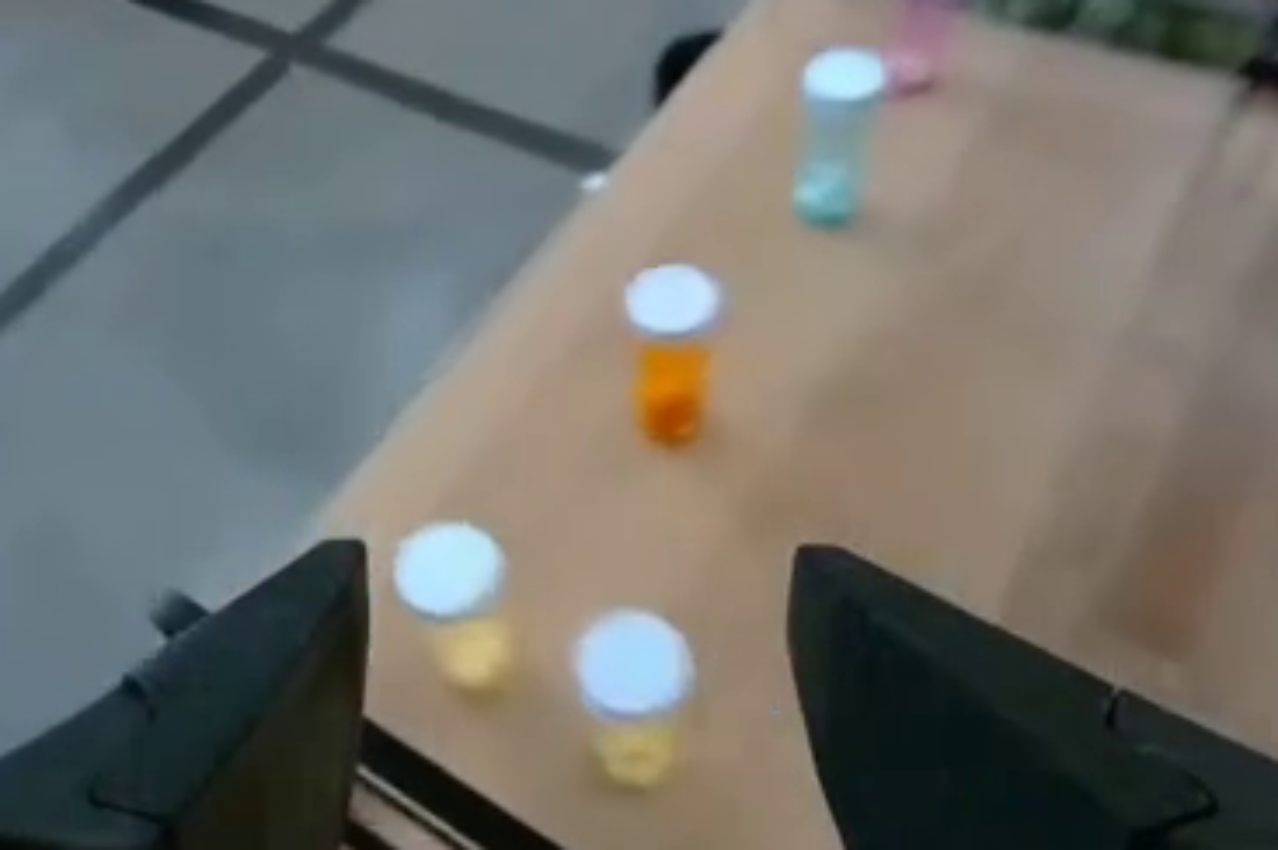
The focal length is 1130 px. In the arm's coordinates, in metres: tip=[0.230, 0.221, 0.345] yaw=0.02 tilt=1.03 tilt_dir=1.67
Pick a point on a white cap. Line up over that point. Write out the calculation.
White cap: pixel (635, 656)
Spot straight below the gripper: below the picture
Gap right in the picture ≈ 0.002 m
Gap up in the picture ≈ 0.066 m
Picture right, in the arm's axes = (cos(yaw), sin(yaw)) = (cos(0.02), sin(0.02)) = (1.000, 0.020)
Picture up, in the arm's axes = (-sin(yaw), cos(yaw)) = (-0.020, 1.000)
Move = gap right * picture right + gap up * picture up = 0.002 * (1.000, 0.020) + 0.066 * (-0.020, 1.000) = (0.001, 0.066) m
Goal = tip + move = (0.230, 0.221) + (0.001, 0.066) = (0.231, 0.287) m
Distance to move = sqrt(0.001^2 + 0.066^2) = 0.066 m
Already lined up (within 0.02 m)? 0.066 >= 0.02, so no
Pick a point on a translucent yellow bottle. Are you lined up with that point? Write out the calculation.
Translucent yellow bottle: pixel (447, 569)
Spot straight below the gripper: below the picture
Gap right in the picture ≈ -0.043 m
Gap up in the picture ≈ 0.093 m
Picture right, in the arm's axes = (cos(yaw), sin(yaw)) = (cos(0.02), sin(0.02)) = (1.000, 0.020)
Picture up, in the arm's axes = (-sin(yaw), cos(yaw)) = (-0.020, 1.000)
Move = gap right * picture right + gap up * picture up = -0.043 * (1.000, 0.020) + 0.093 * (-0.020, 1.000) = (-0.045, 0.092) m
Goal = tip + move = (0.230, 0.221) + (-0.045, 0.092) = (0.185, 0.313) m
Distance to move = sqrt((-0.045)^2 + 0.092^2) = 0.102 m
Lined up (within 0.02 m)? 0.102 >= 0.02, so no
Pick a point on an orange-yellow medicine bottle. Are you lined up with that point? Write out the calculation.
Orange-yellow medicine bottle: pixel (673, 301)
Spot straight below the gripper: below the picture
Gap right in the picture ≈ 0.022 m
Gap up in the picture ≈ 0.175 m
Picture right, in the arm's axes = (cos(yaw), sin(yaw)) = (cos(0.02), sin(0.02)) = (1.000, 0.020)
Picture up, in the arm's axes = (-sin(yaw), cos(yaw)) = (-0.020, 1.000)
Move = gap right * picture right + gap up * picture up = 0.022 * (1.000, 0.020) + 0.175 * (-0.020, 1.000) = (0.018, 0.175) m
Goal = tip + move = (0.230, 0.221) + (0.018, 0.175) = (0.248, 0.396) m
Distance to move = sqrt(0.018^2 + 0.175^2) = 0.176 m
Lined up (within 0.02 m)? 0.176 >= 0.02, so no
